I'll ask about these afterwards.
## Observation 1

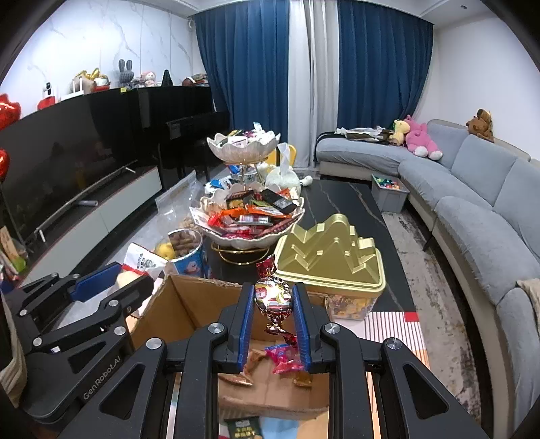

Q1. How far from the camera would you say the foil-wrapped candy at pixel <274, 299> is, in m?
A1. 0.112 meters

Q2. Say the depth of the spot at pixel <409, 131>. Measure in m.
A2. 1.761 meters

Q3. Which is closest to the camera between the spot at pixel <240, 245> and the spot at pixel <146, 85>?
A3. The spot at pixel <240, 245>

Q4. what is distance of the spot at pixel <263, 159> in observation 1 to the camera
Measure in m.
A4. 0.512 meters

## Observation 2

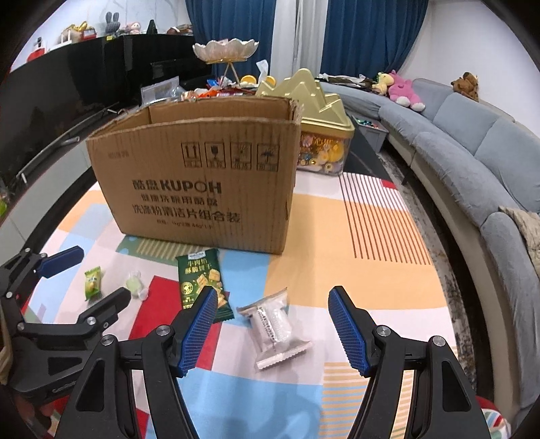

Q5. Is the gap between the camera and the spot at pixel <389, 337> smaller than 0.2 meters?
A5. Yes

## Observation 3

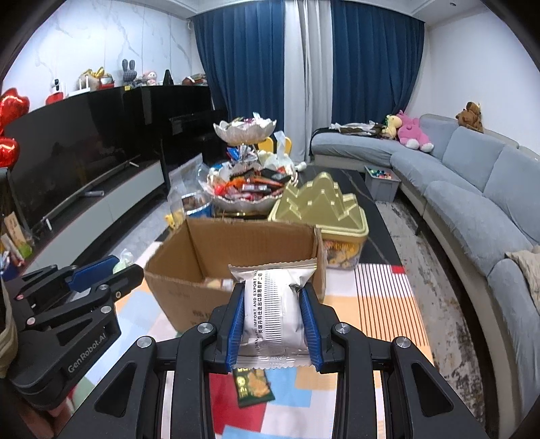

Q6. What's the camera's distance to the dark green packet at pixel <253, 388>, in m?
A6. 0.233 meters

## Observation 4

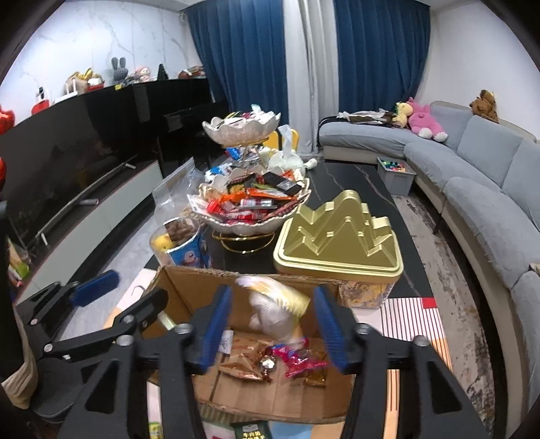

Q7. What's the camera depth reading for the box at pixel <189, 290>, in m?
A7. 0.264 meters

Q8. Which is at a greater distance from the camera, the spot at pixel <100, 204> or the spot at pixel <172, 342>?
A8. The spot at pixel <100, 204>

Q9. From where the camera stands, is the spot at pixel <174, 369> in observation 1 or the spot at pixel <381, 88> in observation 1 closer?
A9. The spot at pixel <174, 369> in observation 1

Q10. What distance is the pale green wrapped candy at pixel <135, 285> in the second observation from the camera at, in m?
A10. 0.192 meters

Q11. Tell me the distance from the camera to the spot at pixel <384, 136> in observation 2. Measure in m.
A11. 1.341 meters

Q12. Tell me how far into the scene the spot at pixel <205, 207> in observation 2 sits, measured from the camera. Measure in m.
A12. 0.195 meters

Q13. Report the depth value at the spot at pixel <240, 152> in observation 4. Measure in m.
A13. 0.823 meters

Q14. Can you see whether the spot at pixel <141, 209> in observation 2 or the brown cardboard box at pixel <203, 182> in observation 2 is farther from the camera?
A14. The spot at pixel <141, 209> in observation 2

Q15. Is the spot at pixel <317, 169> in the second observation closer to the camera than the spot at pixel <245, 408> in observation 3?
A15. No

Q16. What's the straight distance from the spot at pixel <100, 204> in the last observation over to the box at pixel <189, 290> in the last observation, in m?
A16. 1.167 meters

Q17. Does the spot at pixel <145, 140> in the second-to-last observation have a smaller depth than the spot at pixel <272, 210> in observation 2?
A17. No

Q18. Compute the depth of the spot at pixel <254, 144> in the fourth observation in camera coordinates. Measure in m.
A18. 0.460 meters

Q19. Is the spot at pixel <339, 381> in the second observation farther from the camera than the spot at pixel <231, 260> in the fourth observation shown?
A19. No

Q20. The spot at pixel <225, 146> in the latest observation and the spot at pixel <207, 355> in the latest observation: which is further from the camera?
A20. The spot at pixel <225, 146> in the latest observation

